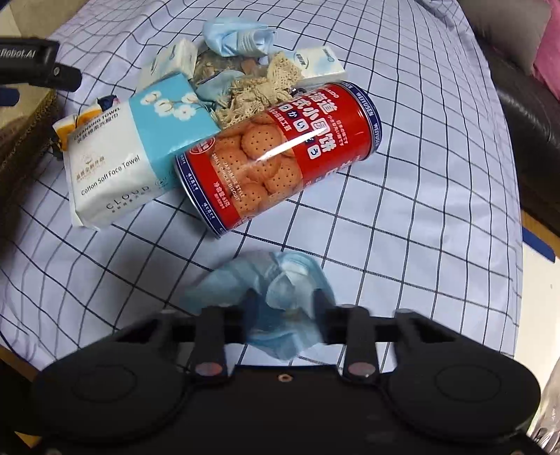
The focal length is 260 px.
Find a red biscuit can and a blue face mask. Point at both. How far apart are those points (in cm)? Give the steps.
Red biscuit can: at (267, 157), depth ≈ 16.5 cm
Blue face mask: at (230, 37), depth ≈ 20.7 cm
Gap across the image ≈ 15.5 cm
Depth gap = 20.7 - 16.5 = 4.2 cm
Total distance = sqrt(gap across the image^2 + depth gap^2) = sqrt(15.5^2 + 4.2^2) = 16.1 cm
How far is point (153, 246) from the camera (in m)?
0.201
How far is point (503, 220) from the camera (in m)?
0.225
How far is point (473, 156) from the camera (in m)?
0.243
